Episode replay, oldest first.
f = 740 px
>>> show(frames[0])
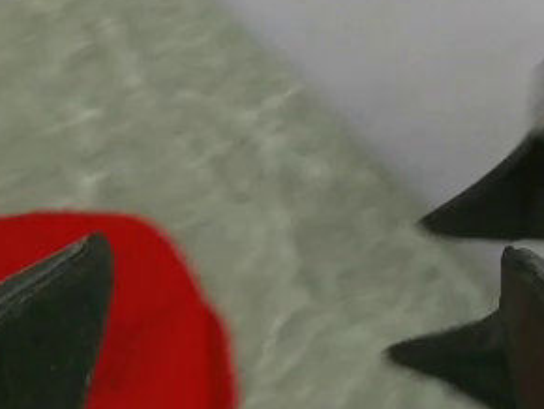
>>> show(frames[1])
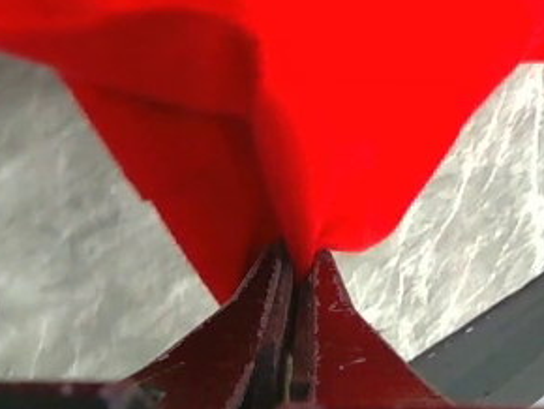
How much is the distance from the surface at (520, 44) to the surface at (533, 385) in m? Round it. 0.27
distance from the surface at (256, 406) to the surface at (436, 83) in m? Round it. 0.18
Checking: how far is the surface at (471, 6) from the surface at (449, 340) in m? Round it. 0.19
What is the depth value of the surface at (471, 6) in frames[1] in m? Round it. 0.23
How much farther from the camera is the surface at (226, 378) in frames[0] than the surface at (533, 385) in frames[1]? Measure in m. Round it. 0.10
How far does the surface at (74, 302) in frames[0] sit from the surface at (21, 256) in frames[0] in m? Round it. 0.41
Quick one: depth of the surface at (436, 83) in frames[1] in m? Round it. 0.23
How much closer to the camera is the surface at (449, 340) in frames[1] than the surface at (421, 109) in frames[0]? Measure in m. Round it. 0.35
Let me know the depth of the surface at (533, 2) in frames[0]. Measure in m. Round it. 0.59
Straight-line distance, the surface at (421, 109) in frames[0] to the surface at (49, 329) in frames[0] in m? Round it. 0.63
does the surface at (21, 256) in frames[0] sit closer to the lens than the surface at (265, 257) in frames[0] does Yes
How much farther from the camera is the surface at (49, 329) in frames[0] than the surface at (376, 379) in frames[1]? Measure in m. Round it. 0.04
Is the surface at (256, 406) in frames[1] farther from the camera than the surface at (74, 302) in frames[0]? No
